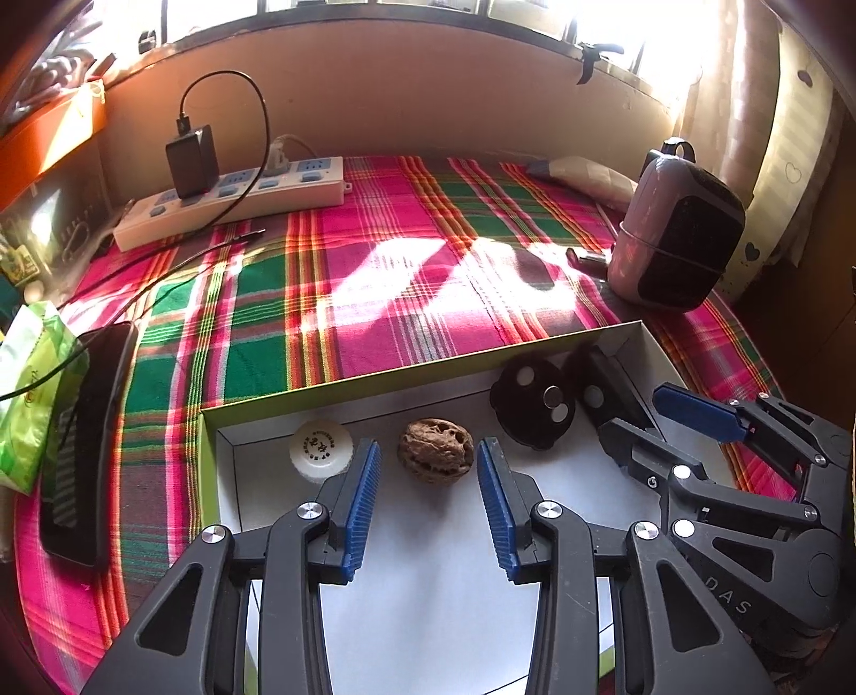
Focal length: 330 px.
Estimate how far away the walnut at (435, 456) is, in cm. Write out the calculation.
Physical span ≈ 2.6 cm
Edge pixels: (433, 483), (438, 419)
Span in the image = √((438 - 433)² + (483 - 419)²) = 64 px
Depth = focal length · physical span / span in the image = 330 · 2.6 / 64 = 13.4 cm
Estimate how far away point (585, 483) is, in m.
0.147
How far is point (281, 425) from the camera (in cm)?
13.4
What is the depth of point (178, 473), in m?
0.123
